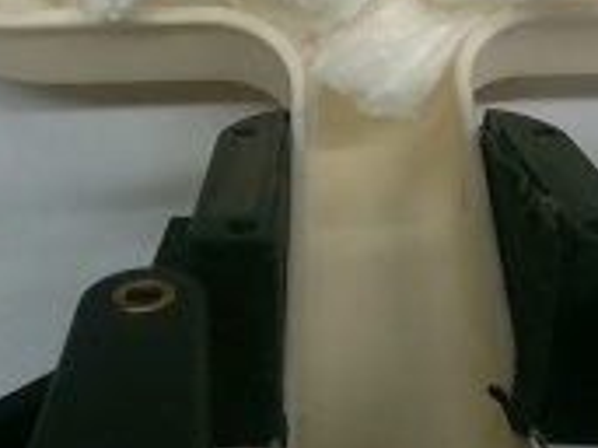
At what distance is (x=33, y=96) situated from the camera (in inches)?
5.84

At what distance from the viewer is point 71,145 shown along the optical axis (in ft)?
0.469

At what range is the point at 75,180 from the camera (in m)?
0.140

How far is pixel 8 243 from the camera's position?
0.136 m

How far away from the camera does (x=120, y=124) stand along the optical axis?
144 mm

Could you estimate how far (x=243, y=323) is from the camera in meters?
0.072

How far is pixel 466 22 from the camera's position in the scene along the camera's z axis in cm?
9.4
